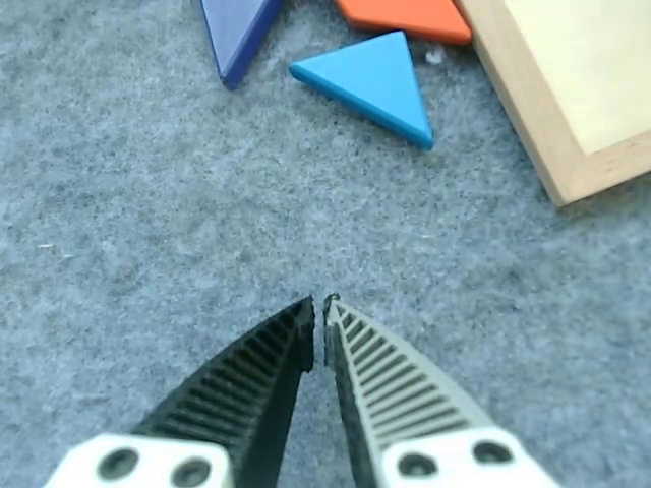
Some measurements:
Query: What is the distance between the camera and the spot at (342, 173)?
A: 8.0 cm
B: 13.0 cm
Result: B
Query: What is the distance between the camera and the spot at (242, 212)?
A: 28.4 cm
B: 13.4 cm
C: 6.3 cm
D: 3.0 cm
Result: B
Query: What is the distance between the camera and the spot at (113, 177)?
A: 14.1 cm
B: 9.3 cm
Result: A
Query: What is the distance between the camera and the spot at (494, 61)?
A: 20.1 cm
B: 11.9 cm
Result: B
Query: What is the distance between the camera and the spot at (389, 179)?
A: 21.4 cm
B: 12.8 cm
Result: B
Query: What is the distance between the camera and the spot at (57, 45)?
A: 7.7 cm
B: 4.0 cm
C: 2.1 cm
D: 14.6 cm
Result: D
